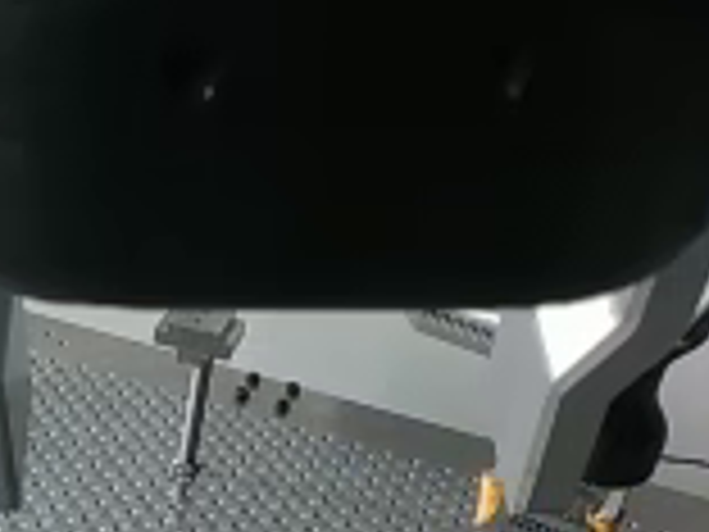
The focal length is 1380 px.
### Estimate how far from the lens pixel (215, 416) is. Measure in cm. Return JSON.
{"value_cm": 92.3}

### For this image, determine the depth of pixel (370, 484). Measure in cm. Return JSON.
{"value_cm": 88.0}

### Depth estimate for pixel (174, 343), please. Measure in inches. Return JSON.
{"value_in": 30.6}

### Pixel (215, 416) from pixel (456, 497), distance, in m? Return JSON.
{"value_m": 0.169}

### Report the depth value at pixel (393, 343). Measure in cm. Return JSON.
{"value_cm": 145.5}

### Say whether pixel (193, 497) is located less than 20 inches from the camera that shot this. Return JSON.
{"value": false}

